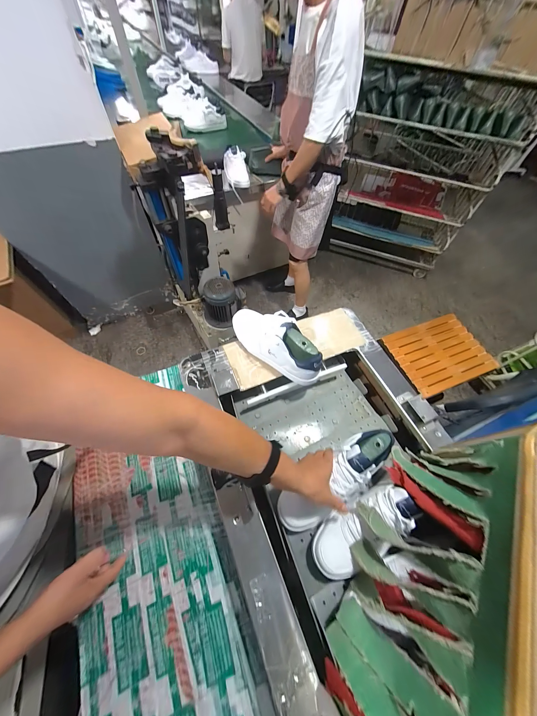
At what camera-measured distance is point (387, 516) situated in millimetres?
450

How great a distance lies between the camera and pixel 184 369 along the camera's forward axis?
26.40 inches

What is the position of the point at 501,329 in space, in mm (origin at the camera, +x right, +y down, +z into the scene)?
(1752, -213, 1779)

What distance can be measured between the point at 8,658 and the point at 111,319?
1642mm

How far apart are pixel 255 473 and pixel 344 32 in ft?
3.931

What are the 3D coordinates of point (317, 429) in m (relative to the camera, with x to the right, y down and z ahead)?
(0.137, 0.201, 0.665)

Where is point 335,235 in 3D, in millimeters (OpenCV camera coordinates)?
(502, -919, 1777)

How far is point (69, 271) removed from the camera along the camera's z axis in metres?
1.346

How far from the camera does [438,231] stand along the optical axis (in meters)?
1.912

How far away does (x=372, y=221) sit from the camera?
6.620 ft

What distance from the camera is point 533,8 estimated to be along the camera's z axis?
1.075 meters

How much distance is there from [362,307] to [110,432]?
1894mm

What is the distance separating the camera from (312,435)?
65.3 cm

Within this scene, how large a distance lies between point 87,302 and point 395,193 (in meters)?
2.344

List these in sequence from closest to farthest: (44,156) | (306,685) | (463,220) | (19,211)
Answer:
(306,685) → (44,156) → (19,211) → (463,220)

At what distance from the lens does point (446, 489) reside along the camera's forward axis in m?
0.438

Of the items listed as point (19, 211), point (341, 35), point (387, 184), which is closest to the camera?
point (341, 35)

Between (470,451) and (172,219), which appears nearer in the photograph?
(470,451)

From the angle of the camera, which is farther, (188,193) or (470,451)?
(188,193)

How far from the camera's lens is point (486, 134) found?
4.038ft

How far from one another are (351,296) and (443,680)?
72.50 inches

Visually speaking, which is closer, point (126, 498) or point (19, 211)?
point (126, 498)

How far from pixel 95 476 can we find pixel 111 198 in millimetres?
1224
